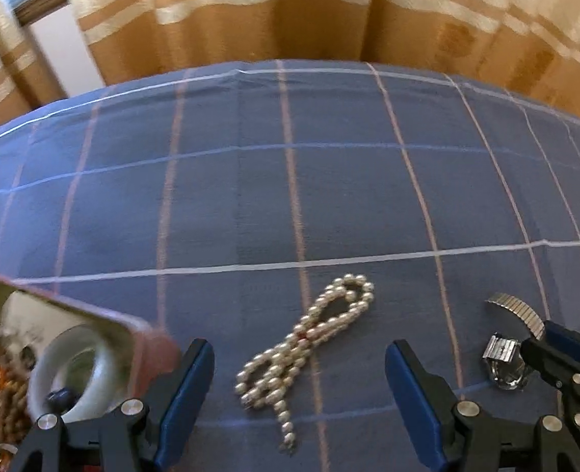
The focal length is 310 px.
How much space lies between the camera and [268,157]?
8.79 inches

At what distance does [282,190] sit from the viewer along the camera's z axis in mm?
212

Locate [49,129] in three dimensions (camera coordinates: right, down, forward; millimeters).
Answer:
(-249, -116, 241)

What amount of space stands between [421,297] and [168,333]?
15.6 cm

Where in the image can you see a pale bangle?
(79,378)

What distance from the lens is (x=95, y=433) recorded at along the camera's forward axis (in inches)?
2.39

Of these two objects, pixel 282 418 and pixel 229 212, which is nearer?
pixel 282 418

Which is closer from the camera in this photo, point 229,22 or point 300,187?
point 300,187

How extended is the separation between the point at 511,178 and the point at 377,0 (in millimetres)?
486

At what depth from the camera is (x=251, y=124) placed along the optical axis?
0.24m

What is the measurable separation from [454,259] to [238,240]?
5.67 inches

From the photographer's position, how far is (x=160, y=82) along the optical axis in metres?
0.26

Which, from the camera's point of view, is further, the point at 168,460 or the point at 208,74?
the point at 208,74

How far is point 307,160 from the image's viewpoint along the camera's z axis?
0.730ft

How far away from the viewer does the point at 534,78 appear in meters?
0.61

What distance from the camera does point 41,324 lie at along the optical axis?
0.17 m

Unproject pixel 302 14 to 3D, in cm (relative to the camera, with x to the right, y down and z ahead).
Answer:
(2.2, -45.6, 52.5)

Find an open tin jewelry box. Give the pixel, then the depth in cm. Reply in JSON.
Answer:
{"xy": [56, 315], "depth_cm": 16.8}

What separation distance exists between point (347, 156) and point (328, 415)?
175 mm

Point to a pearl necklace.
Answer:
[308,343]
